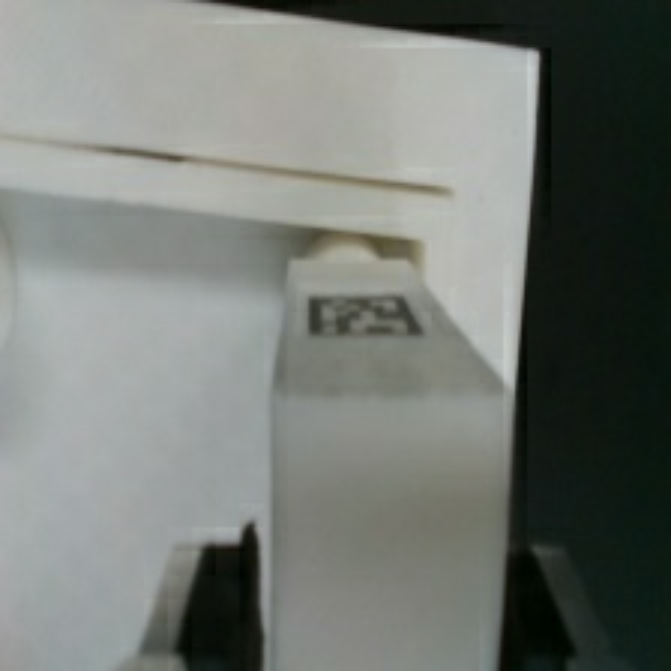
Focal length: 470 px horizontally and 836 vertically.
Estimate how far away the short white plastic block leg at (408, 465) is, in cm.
6.5
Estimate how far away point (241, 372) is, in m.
0.151
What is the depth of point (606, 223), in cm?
15.5
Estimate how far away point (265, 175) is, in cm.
11.9
